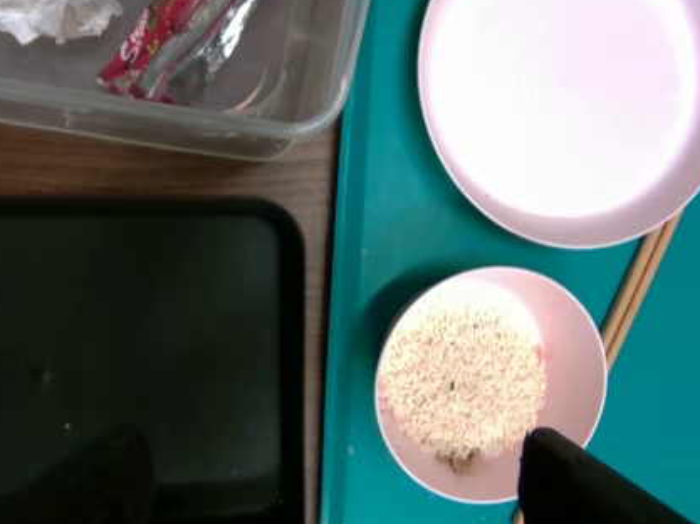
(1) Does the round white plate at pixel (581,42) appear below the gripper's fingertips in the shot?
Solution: No
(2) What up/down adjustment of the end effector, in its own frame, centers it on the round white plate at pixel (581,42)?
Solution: Up 4.6 cm
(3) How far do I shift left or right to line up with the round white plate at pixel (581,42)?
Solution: Right 13.8 cm
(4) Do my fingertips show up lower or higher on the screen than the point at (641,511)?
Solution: Higher
